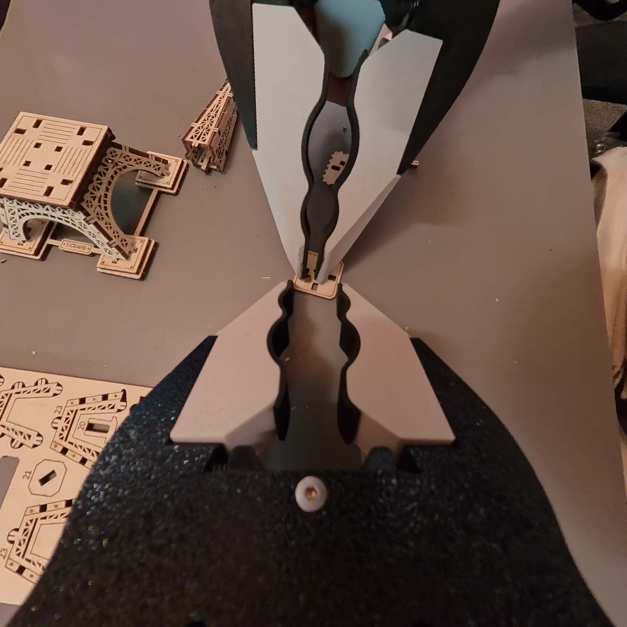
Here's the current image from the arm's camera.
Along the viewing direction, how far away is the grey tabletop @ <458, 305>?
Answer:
Estimated at 0.155 metres.
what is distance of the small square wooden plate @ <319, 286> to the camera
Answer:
It's about 0.152 metres away.
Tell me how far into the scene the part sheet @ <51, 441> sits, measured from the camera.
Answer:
Around 0.126 metres.
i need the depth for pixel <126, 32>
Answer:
I'd say 0.199 metres.
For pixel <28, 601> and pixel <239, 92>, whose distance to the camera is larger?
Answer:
Pixel <239, 92> lies farther out.
